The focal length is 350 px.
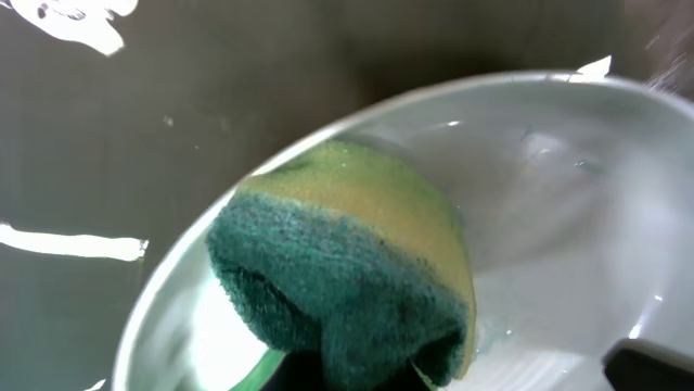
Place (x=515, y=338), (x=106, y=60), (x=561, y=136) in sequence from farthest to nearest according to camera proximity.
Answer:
(x=515, y=338) → (x=561, y=136) → (x=106, y=60)

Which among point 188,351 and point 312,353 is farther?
point 188,351

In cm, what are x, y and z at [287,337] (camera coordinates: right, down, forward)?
(-1.3, 3.0, 7.5)

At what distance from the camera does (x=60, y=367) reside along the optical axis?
0.326 feet

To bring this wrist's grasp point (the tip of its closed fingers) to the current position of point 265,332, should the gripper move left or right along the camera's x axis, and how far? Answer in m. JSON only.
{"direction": "left", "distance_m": 0.017}

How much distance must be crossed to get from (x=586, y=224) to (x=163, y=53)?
12.0cm

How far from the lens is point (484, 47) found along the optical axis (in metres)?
0.082

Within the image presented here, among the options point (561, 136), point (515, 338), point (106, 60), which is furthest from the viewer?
point (515, 338)

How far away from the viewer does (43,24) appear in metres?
0.065

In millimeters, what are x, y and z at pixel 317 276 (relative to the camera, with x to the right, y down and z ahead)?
(-6, 15, 68)

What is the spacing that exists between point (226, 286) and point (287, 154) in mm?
32

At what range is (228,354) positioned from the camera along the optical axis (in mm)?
105

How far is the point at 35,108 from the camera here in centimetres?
7.0

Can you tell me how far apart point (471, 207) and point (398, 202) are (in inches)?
1.09

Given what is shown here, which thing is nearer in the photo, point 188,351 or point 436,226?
point 436,226

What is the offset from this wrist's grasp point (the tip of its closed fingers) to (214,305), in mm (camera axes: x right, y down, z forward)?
(-36, -4, 1)

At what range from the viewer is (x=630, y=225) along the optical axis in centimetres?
10.8

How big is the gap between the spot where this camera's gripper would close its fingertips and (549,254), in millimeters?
66

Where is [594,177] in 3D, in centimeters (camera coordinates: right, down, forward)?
(6.9, -0.5, 9.7)

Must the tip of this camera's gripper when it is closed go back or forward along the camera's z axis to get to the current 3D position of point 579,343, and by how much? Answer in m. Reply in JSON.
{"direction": "forward", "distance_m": 0.037}

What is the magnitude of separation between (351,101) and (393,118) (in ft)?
0.035

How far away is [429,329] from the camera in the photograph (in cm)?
6.9

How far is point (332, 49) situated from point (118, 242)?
0.228 ft

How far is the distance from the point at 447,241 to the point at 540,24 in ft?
0.183

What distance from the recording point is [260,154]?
0.083 meters

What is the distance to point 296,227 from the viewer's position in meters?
0.068
